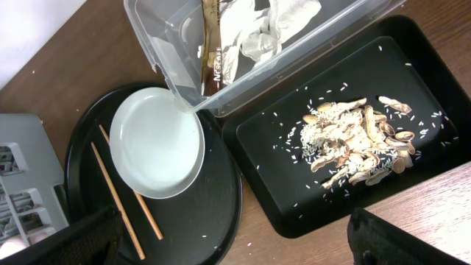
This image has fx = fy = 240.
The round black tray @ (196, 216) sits 13 inches from the gripper's fingertips.
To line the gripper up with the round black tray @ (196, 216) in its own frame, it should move 2 inches left and 9 inches down.
